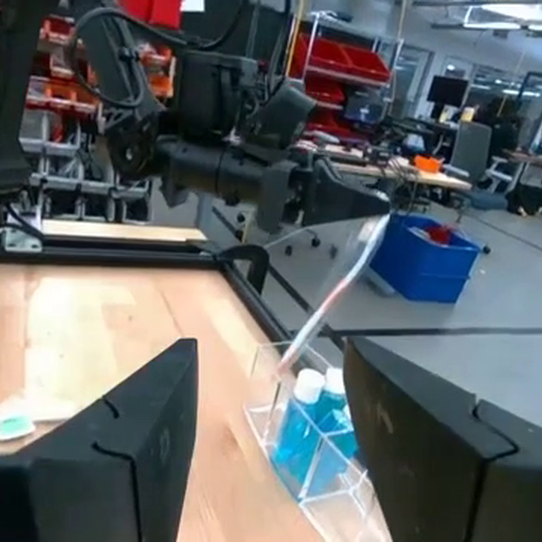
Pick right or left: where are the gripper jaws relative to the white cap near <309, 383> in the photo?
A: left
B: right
A: left
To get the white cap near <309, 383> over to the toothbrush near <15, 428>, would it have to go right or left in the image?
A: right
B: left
B: left
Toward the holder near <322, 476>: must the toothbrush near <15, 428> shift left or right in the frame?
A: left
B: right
B: right
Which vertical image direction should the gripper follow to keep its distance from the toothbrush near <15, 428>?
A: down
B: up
B: up
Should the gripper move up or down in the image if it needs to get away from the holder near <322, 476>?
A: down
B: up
B: up
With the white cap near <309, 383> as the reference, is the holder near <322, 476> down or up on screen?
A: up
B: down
B: down
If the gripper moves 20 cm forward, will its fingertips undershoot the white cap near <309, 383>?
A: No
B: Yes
B: Yes
